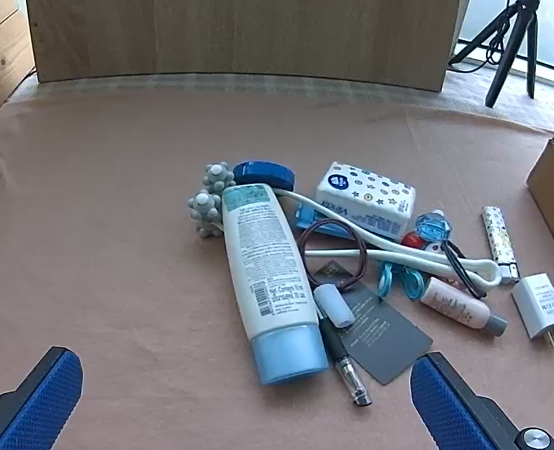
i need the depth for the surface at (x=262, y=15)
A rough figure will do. I'd say 40 centimeters.
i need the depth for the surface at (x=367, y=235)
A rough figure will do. I'd say 29 centimeters.
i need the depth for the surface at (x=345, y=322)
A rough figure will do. I'd say 24 centimeters.
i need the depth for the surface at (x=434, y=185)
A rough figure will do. I'd say 35 centimeters.
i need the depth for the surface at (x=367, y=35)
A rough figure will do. I'd say 44 centimeters.
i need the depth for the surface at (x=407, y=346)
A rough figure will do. I'd say 24 centimeters.
